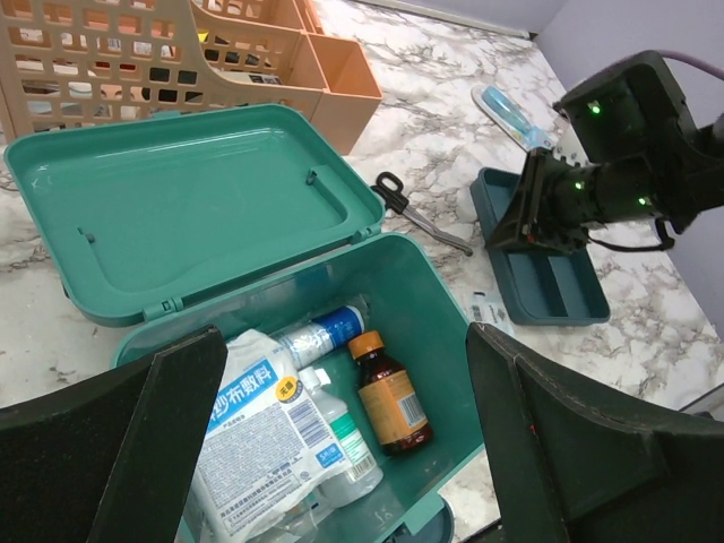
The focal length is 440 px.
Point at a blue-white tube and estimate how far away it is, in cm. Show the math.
Position in the image: (322, 333)
Opposite edges: (315, 319), (332, 351)
Size in pixels = sqrt((332 - 315)**2 + (351 - 319)**2) = 36 px
Physical size ~ 3.0 cm
Distance = focal length * physical size / size in pixels = 440 * 3.0 / 36 = 36.7 cm
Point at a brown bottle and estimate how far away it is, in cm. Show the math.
Position in the image: (390, 396)
Opposite edges: (361, 332), (411, 450)
Size in pixels = sqrt((411 - 361)**2 + (450 - 332)**2) = 128 px
Physical size ~ 10.2 cm
Distance = focal length * physical size / size in pixels = 440 * 10.2 / 128 = 35.1 cm
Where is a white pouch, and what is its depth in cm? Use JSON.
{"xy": [261, 430], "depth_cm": 27.2}
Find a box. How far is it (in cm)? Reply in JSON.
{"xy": [441, 307], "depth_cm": 32.7}
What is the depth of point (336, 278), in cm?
34.3
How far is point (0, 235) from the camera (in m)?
0.325
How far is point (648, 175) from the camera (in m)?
0.340
